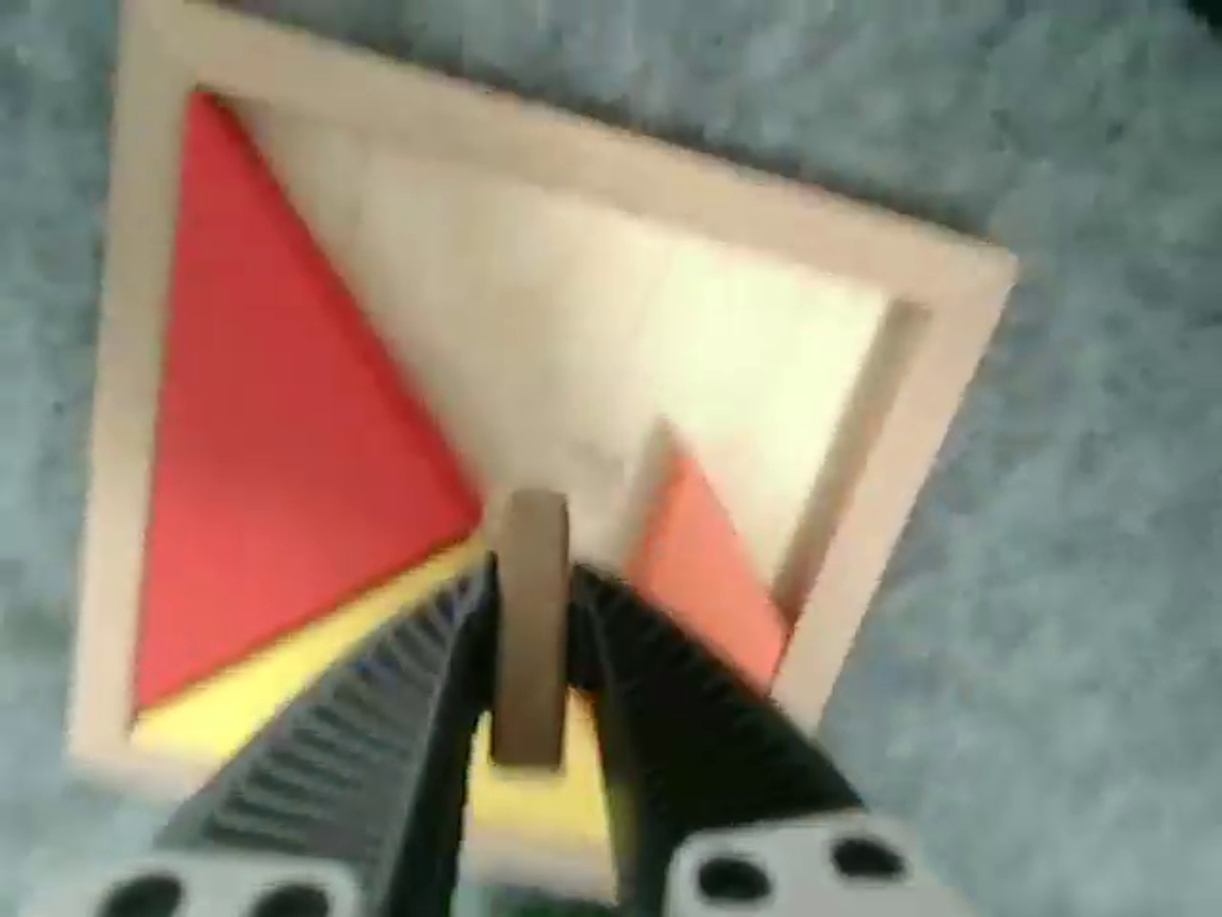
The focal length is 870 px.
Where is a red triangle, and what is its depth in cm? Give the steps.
Position in the image: (308, 478)
Edge pixels: (161, 399), (433, 424)
Apparent size = √((433 - 161)² + (424 - 399)²) = 273 px
Actual size ≈ 3.9 cm
Depth = focal length × actual size / apparent size = 870 × 3.9 / 273 = 12.4 cm
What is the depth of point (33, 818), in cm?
17.6
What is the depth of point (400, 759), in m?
0.086
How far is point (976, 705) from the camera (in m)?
0.159
